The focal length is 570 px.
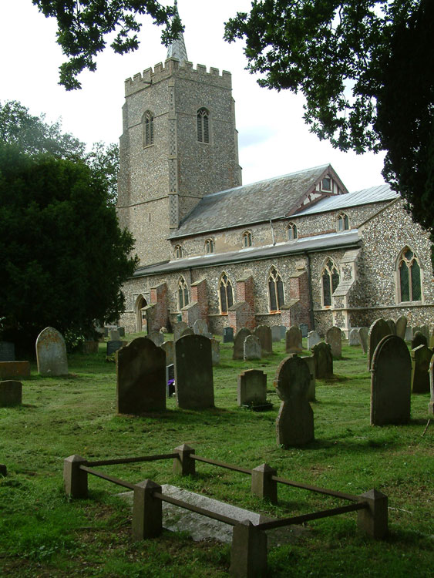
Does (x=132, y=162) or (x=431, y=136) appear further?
(x=132, y=162)

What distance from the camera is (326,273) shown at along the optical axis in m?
28.1

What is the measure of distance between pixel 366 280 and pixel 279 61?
1738 centimetres

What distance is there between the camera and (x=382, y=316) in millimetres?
25500

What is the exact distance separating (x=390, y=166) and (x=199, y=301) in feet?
82.4

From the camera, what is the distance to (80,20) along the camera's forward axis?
25.2 feet

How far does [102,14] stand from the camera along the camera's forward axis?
7.68 m

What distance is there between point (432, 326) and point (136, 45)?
18732 mm

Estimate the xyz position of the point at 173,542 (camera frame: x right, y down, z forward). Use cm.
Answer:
(-32, 182, 412)

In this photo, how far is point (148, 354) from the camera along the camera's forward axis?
351 inches

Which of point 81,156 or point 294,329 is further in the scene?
point 81,156

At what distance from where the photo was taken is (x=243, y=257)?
106 feet

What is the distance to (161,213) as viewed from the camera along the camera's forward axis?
144ft

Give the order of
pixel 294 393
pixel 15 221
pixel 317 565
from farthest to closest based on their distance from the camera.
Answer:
pixel 15 221, pixel 294 393, pixel 317 565

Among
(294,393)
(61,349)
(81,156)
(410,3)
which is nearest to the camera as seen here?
(294,393)

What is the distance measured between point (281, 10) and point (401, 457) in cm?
724

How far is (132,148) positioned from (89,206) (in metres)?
28.5

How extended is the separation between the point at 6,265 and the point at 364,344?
38.2ft

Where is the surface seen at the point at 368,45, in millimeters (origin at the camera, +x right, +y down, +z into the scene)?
(2515, -4049, 9555)

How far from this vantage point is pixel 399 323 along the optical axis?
73.7 feet

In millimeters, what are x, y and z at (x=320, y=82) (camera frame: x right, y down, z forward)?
(1825, -3657, 10141)

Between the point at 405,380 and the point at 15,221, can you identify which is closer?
the point at 405,380

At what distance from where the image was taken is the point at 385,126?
905 centimetres
